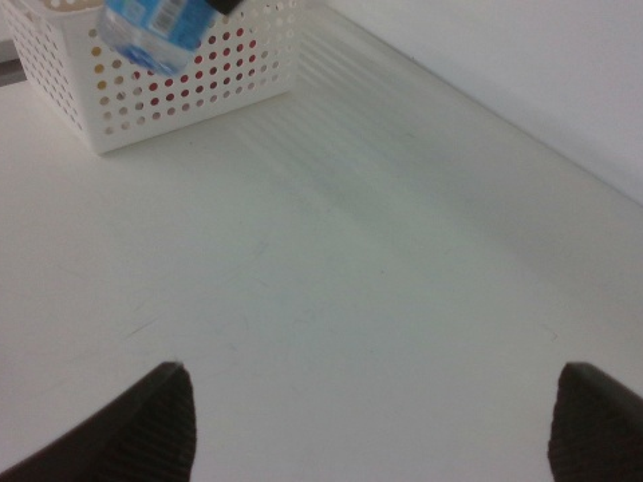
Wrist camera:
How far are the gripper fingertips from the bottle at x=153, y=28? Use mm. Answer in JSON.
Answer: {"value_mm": 344}
